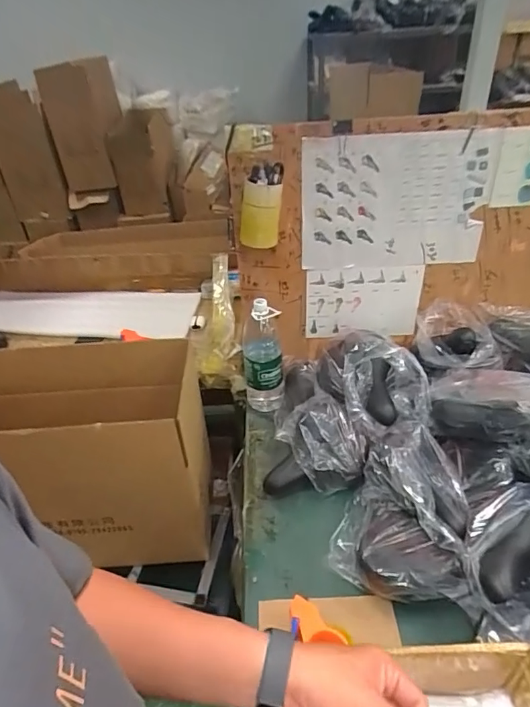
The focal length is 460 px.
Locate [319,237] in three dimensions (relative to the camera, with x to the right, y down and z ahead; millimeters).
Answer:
(130, -275, 1097)

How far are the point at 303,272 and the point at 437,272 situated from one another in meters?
0.33

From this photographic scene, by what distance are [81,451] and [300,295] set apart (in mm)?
643

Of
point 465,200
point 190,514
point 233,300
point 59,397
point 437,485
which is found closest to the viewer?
point 437,485

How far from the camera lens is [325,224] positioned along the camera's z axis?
3.539 feet

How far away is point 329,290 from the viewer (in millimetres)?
1178

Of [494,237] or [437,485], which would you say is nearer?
[437,485]

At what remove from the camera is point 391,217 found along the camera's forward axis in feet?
3.45

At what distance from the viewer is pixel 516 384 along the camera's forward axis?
96.4 centimetres

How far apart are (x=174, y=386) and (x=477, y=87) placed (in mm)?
956

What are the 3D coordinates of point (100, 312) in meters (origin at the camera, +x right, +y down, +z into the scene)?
(-0.563, -0.139, 1.584)

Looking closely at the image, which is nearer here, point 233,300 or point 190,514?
point 190,514

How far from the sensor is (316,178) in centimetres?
102.4

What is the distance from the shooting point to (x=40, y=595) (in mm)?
237

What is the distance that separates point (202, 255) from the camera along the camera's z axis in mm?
1677

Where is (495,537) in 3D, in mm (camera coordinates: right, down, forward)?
(368, 294, 737)

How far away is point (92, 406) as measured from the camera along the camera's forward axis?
1.30 m

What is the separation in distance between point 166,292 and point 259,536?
0.99 meters

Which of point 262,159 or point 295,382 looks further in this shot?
point 295,382

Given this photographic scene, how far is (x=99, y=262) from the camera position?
1.71 meters

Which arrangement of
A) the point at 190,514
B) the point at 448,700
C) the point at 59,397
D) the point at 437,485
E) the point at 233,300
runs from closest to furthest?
the point at 448,700 → the point at 437,485 → the point at 190,514 → the point at 59,397 → the point at 233,300

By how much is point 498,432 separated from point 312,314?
21.02 inches

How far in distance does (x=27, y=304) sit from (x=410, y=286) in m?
1.30
